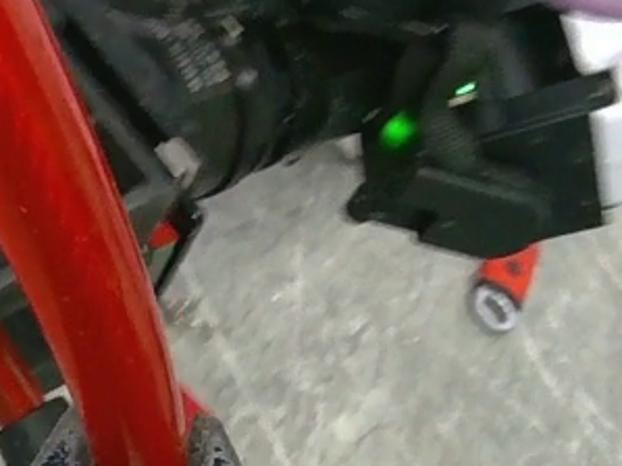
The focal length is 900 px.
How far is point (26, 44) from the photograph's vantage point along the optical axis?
7.7 centimetres

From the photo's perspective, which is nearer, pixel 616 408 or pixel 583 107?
pixel 583 107

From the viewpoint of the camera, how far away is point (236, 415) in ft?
1.474

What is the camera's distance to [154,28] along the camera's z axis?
0.790 feet

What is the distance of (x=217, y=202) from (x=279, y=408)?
0.436ft

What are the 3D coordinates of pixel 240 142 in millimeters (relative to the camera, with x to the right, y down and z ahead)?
(-20, -25, 253)

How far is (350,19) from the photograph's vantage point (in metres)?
0.252

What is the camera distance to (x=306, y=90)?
26.8 cm

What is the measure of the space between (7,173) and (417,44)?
8.50 inches

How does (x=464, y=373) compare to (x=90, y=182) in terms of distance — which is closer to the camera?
(x=90, y=182)

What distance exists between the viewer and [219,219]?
525 mm

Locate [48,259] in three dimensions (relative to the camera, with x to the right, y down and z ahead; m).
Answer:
(-0.026, 0.002, 0.085)

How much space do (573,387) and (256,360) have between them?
233mm

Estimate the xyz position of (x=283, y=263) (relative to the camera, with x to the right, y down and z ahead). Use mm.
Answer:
(-17, 18, 530)

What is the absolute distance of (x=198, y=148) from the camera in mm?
221

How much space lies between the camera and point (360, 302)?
0.544 m

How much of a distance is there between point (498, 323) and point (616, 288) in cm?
14.6

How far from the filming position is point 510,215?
292 mm

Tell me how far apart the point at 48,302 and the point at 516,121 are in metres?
0.218

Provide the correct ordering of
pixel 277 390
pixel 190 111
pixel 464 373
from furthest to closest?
1. pixel 464 373
2. pixel 277 390
3. pixel 190 111

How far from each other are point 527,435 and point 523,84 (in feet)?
1.025

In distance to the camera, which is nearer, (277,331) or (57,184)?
(57,184)

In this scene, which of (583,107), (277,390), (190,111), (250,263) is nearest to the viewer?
(190,111)
